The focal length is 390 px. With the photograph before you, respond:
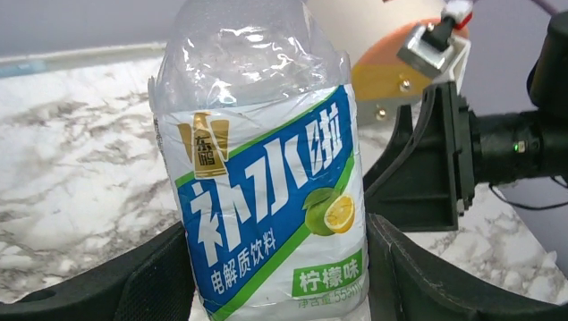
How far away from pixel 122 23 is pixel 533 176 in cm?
62.1

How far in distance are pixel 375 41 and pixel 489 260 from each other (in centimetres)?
43.9

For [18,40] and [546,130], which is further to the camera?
[18,40]

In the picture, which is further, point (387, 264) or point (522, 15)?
point (522, 15)

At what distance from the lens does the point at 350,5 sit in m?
0.577

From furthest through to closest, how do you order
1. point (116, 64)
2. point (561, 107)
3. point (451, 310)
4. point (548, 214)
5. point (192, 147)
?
point (548, 214) > point (116, 64) > point (561, 107) > point (192, 147) > point (451, 310)

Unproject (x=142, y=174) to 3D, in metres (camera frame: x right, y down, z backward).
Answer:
(-0.201, 0.021, -0.561)

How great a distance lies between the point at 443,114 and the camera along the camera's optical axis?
0.833 ft

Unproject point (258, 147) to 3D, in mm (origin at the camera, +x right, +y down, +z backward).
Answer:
(-7, -4, -104)

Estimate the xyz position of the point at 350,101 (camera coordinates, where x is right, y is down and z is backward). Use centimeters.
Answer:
(2.0, -1.7, -11.5)

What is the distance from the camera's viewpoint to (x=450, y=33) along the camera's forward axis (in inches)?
11.71

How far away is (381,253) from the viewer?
0.365 ft

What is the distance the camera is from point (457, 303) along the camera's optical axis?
63 mm

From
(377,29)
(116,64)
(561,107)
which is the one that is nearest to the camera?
(561,107)

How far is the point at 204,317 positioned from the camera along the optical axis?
1.588ft

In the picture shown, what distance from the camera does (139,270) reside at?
0.090 m

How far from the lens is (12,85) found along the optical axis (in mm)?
575

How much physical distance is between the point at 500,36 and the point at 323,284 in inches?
31.61

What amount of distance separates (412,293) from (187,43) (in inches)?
3.50

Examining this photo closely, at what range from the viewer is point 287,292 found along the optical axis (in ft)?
0.372

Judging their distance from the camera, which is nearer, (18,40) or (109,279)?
(109,279)

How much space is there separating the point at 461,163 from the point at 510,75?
0.615 meters
